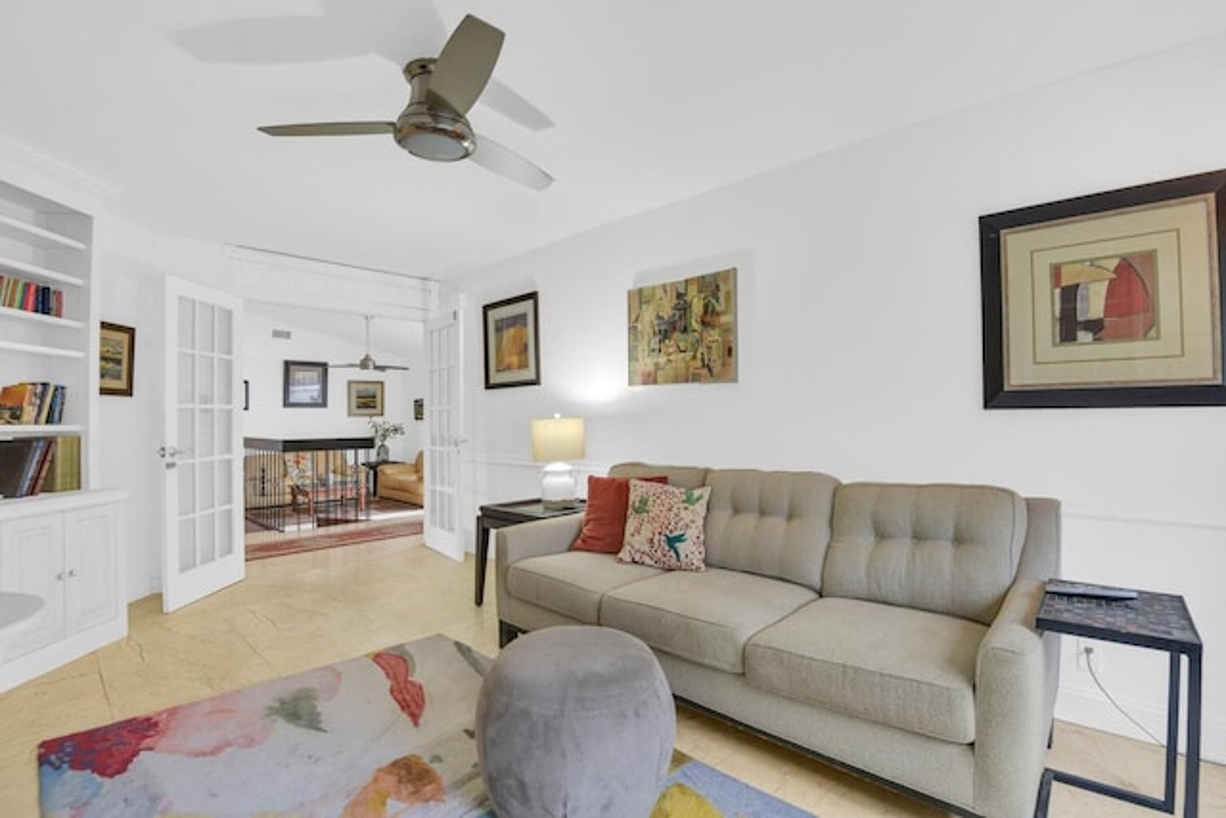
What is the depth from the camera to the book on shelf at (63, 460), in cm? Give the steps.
Edges: (63, 435), (63, 492)
Actual span across the line of sight: about 30.7 cm
Span in pixels = 492 - 435 = 57 px
Focal length: about 580 px
Depth = focal length * actual span / span in pixels = 580 * 30.7 / 57 = 312.4 cm
